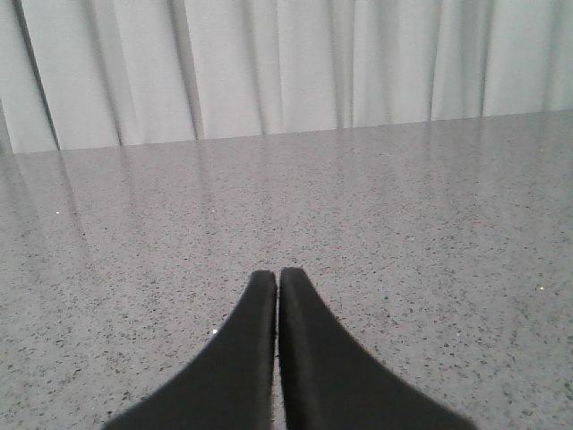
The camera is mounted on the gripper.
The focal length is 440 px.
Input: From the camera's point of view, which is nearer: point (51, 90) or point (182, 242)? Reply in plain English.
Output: Point (182, 242) is closer.
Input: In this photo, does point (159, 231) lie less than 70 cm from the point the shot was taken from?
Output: yes
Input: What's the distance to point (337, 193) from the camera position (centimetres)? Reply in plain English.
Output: 49.0 cm.
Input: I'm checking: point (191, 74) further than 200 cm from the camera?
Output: no
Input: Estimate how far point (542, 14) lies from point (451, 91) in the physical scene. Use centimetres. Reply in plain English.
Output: Straight line: 16.8 cm.
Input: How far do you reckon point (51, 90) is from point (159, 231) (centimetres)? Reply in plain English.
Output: Best guess: 43.7 cm.
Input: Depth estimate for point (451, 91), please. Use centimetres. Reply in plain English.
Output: 72.8 cm, roughly.
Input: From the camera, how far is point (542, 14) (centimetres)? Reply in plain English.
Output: Estimated at 68.3 cm.
